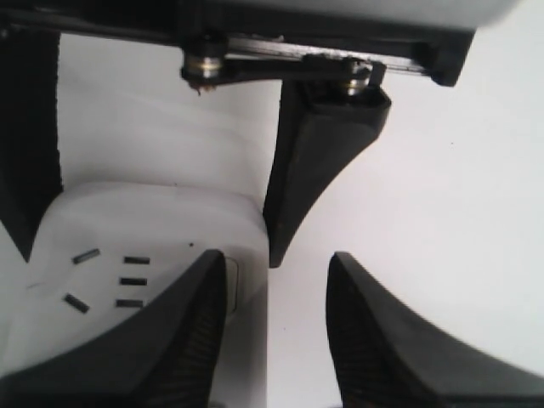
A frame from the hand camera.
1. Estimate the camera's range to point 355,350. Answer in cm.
Around 9.4 cm
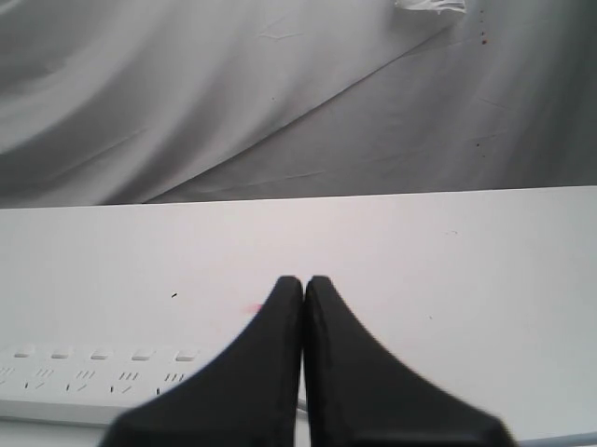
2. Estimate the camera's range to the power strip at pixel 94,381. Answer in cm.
Around 38.8 cm
